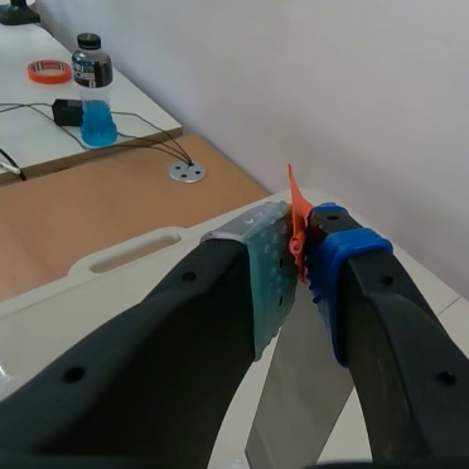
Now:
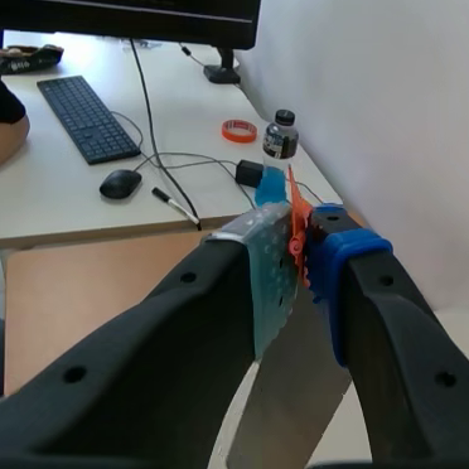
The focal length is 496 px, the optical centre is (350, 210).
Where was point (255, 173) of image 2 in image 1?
[74, 110]
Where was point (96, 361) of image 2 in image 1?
on the gripper
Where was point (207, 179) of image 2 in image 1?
[19, 126]
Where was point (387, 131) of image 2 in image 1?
[205, 41]
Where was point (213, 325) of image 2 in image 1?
on the gripper
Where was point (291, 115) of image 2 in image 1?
[96, 37]
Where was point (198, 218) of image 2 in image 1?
[19, 168]
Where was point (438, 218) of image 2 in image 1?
[271, 117]
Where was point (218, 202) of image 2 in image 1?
[40, 148]
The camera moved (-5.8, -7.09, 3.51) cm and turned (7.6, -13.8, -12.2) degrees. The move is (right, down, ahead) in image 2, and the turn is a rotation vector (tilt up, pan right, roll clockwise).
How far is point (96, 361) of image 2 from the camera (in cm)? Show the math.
Same point in image 1: it moves with the camera, so can't triangulate
Depth by eye: about 6.5 cm
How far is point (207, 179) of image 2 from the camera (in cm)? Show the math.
Same point in image 1: (19, 126)
Lens distortion: too large to triangulate
Depth by eye: about 109.9 cm
